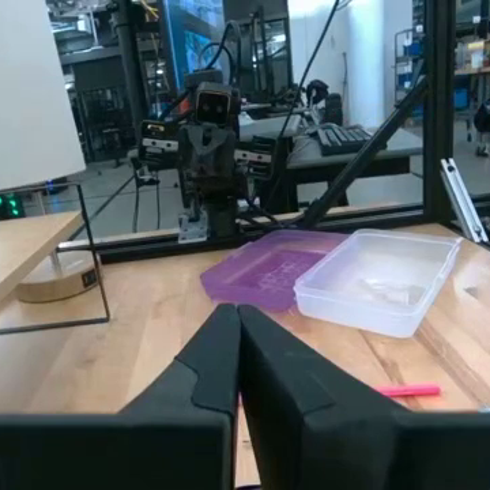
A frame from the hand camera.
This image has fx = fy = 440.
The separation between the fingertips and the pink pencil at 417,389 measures 309 mm.
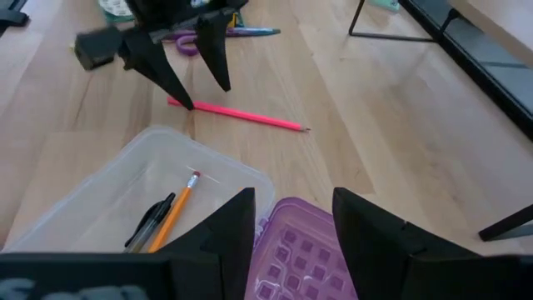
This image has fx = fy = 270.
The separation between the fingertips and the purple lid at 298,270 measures 137 mm.
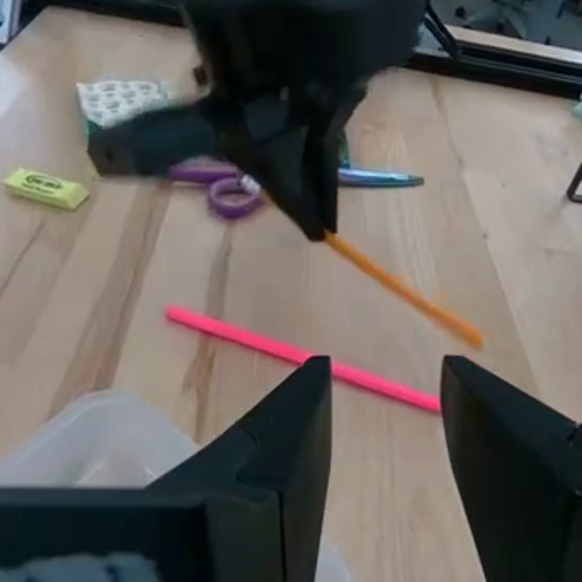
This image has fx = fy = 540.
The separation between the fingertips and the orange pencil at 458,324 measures 242 mm.
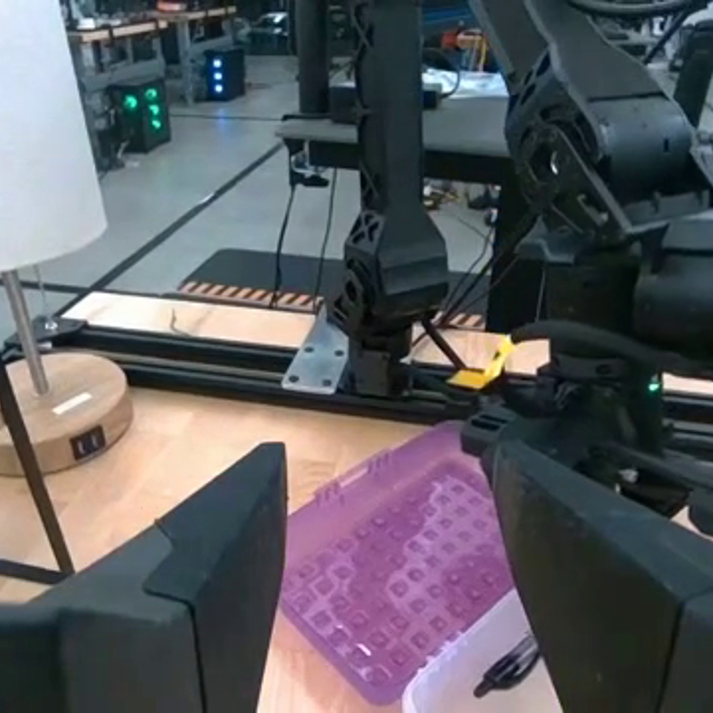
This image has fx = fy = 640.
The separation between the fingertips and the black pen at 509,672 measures 294 mm.
